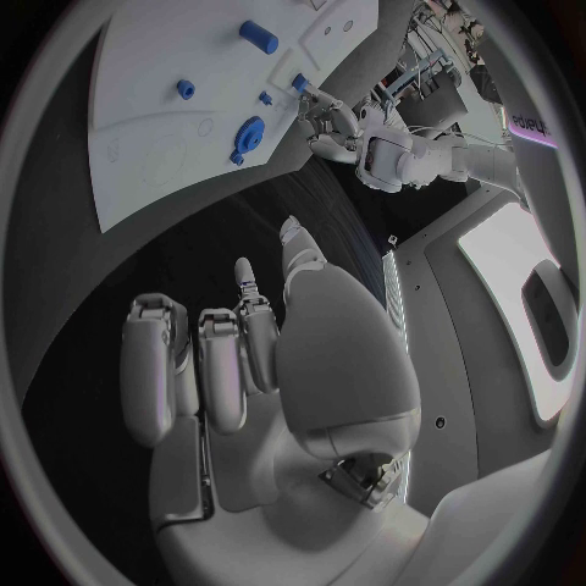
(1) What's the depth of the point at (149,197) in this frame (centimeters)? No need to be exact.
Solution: Approx. 16cm.
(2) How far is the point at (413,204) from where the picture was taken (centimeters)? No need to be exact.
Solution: Approx. 213cm.
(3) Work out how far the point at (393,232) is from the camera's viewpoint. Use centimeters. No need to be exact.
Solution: Approx. 239cm.
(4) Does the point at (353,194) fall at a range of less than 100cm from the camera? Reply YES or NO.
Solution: NO.
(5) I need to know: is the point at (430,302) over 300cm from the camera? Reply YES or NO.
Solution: NO.
